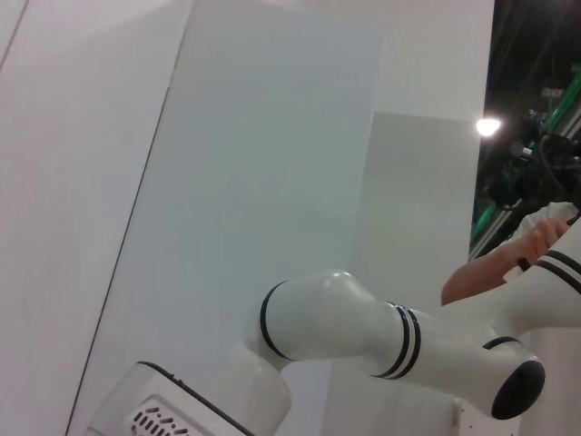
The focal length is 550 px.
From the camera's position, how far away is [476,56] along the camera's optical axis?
2.147m

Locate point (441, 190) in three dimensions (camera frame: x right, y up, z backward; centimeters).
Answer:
(56.4, 10.9, -199.4)

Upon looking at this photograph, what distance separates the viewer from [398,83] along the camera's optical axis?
211.4 centimetres

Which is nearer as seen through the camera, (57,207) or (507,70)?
(57,207)

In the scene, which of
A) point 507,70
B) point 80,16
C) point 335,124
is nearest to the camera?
point 80,16

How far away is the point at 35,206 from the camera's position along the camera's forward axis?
2.534 feet

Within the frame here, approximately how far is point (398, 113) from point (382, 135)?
11.1 centimetres

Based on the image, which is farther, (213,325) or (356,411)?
(356,411)

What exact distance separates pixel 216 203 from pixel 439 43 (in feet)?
4.946

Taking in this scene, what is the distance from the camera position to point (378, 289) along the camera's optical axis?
1898 mm

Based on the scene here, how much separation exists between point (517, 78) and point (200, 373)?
4.454 m

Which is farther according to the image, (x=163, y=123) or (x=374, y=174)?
(x=374, y=174)

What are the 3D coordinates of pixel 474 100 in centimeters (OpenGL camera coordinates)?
(71.2, 45.3, -209.4)

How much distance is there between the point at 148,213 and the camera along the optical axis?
1020mm

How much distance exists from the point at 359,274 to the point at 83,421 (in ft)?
3.844

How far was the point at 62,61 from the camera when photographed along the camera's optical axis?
0.742 m

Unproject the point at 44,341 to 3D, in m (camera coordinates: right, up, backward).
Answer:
(-0.359, -0.180, -0.836)

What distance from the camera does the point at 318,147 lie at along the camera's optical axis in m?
1.038

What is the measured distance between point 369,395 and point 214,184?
1122 millimetres

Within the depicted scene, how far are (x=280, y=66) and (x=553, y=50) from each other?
12.732 ft

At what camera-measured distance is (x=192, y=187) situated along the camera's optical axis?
1026 millimetres

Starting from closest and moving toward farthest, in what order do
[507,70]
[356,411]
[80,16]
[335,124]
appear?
[80,16] → [335,124] → [356,411] → [507,70]

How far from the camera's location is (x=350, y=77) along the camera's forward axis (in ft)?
3.523
